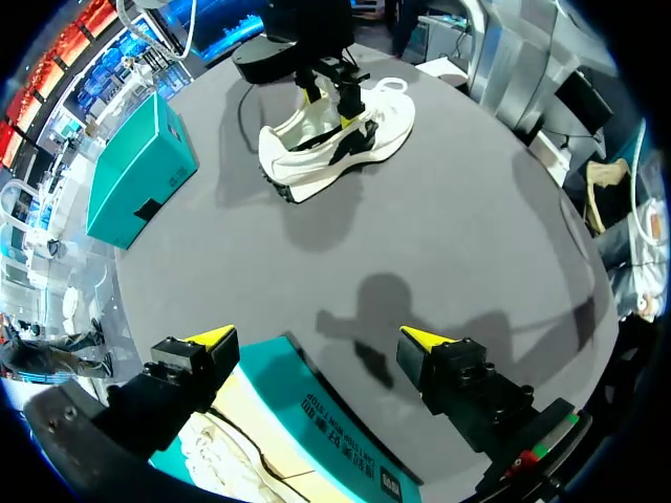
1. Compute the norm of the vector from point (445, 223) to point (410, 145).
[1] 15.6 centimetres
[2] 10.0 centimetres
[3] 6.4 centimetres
1
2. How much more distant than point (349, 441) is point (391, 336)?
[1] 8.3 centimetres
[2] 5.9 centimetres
1
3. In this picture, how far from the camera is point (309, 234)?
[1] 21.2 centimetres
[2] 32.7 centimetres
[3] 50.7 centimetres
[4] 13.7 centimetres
2
